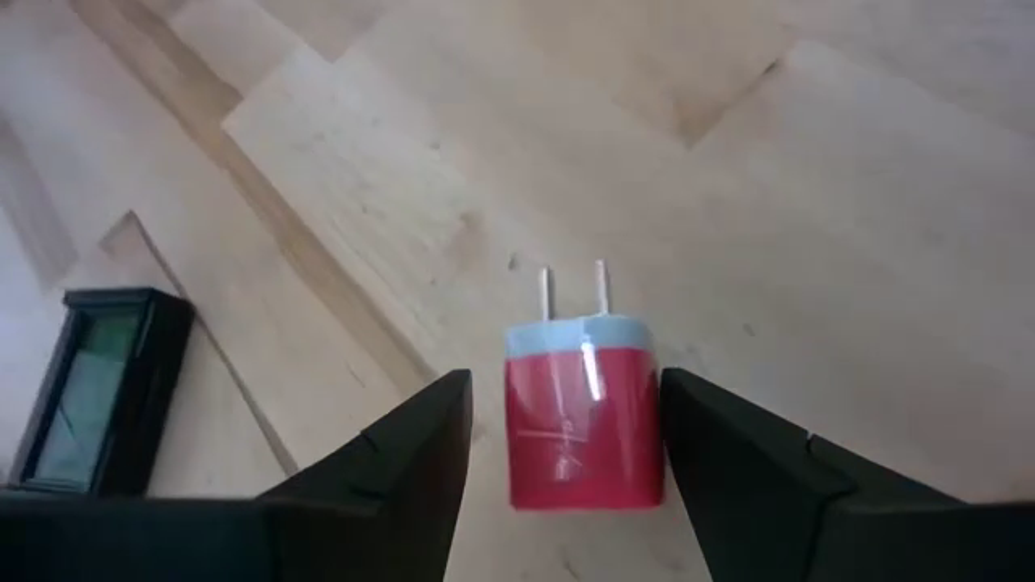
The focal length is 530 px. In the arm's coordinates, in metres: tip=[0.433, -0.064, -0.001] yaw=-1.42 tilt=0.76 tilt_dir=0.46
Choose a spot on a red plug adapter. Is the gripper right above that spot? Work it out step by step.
Red plug adapter: pixel (584, 434)
Going straight down, the gripper lands at: (570, 387)
Offset right in the image ≈ 0.005 m
Offset up in the image ≈ -0.012 m
Image right, in the arm's axes = (cos(yaw), sin(yaw)) = (cos(-1.42), sin(-1.42)) = (0.150, -0.989)
Image up, in the arm's axes = (-sin(yaw), cos(yaw)) = (0.989, 0.150)
Move = offset right × image right + offset up × image up = 0.005 × (0.150, -0.989) + (-0.012) × (0.989, 0.150) = (-0.011, -0.007) m
New position = tip + move = (0.433, -0.064) + (-0.011, -0.007) = (0.422, -0.071) m
Length of the move = √((-0.011)² + (-0.007)²) = 0.013 m
Lined up (within 0.02 m)? 0.013 < 0.02, so yes
